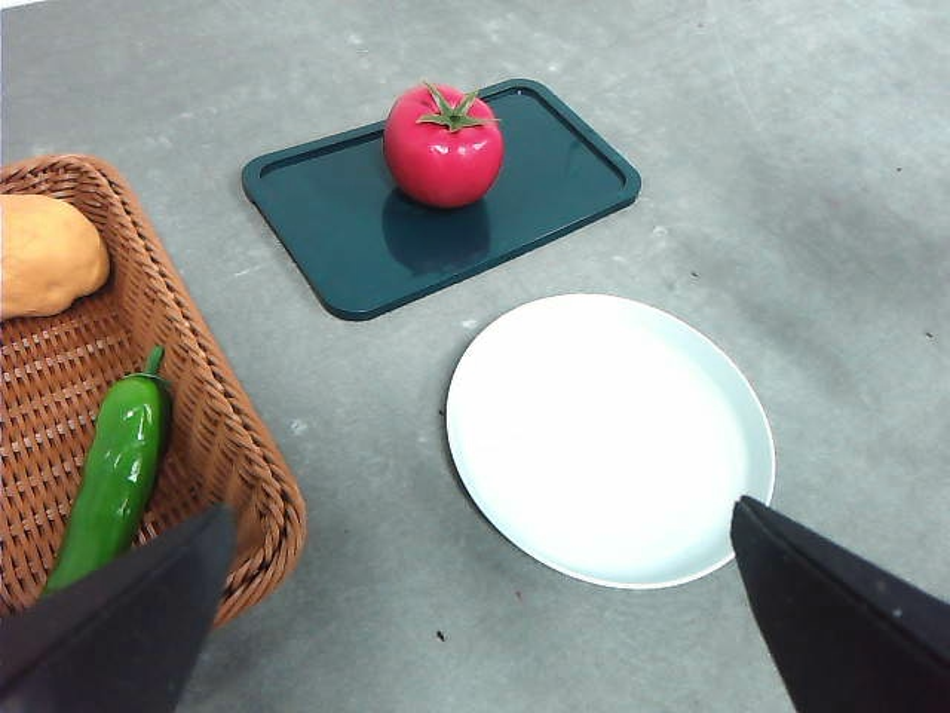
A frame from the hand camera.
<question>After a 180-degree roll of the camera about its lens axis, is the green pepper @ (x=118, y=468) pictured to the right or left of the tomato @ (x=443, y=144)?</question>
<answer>right</answer>
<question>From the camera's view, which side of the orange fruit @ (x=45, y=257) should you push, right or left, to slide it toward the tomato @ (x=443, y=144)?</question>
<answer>left</answer>
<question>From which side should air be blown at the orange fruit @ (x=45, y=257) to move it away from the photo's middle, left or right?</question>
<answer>right</answer>
